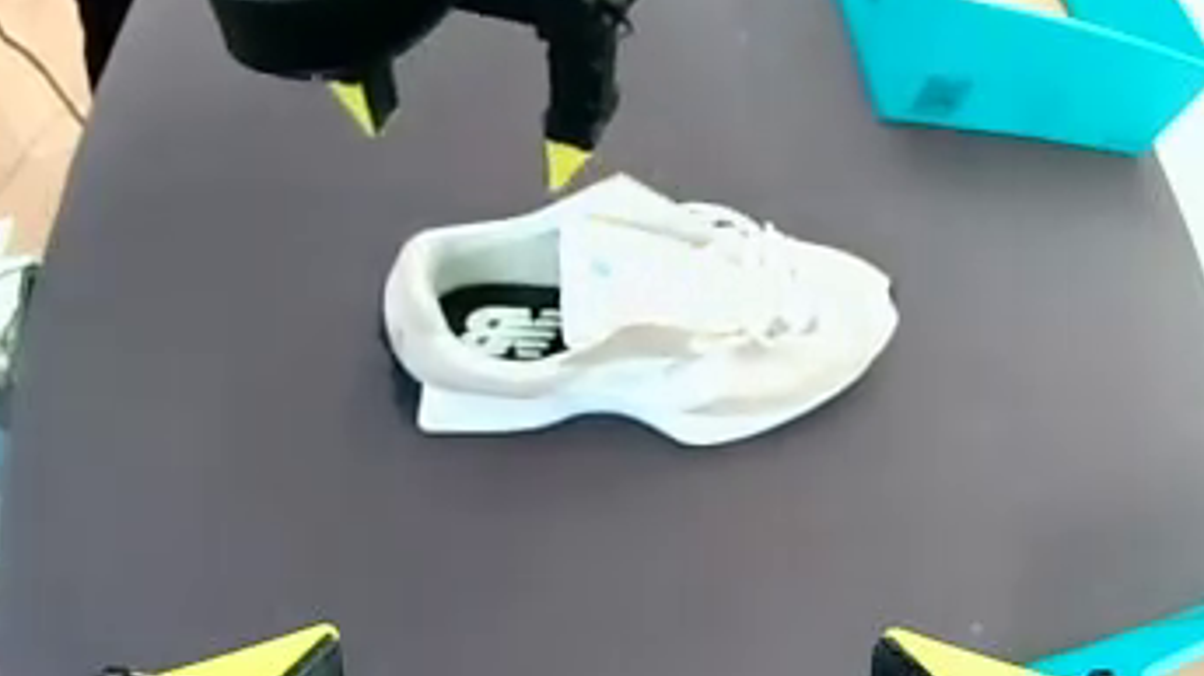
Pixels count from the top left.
Query: To pick up the shoe seen at (638, 309), how wide is it across?
Result: 12.5 centimetres.
